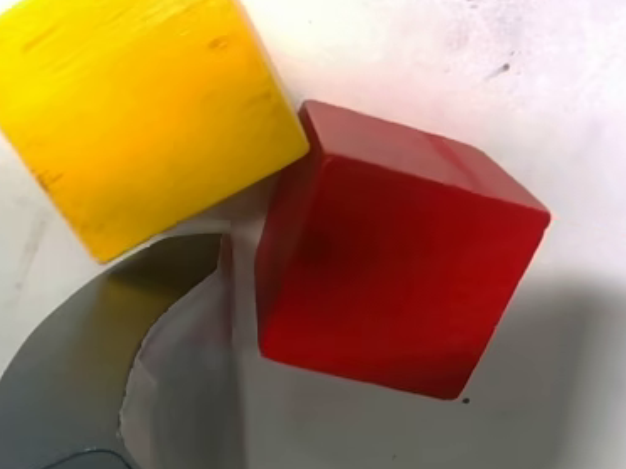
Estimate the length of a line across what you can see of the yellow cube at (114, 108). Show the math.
Physical size ≈ 4.0 cm
Edges: (28, 166), (247, 20)
Size in pixels = √((247 - 28)² + (166 - 20)²) = 263 px
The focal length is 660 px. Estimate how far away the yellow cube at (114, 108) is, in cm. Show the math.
Distance from the camera = focal length × physical size / size in pixels = 660 × 4.0 / 263 = 10.0 cm
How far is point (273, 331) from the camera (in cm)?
11.8
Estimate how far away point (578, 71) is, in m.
0.134
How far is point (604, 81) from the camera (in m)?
0.134
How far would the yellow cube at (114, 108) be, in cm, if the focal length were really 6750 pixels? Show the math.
Distance from the camera = focal length × physical size / size in pixels = 6750 × 4.0 / 263 = 102.7 cm
